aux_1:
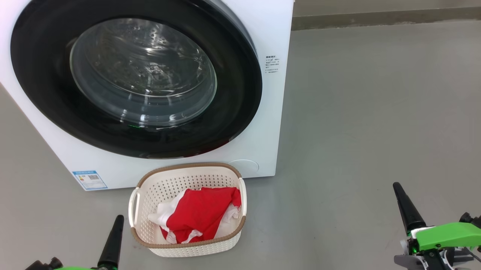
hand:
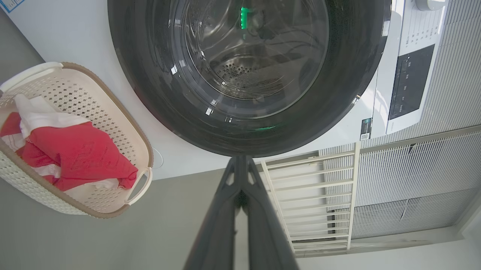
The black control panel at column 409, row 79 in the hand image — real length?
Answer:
15.3 cm
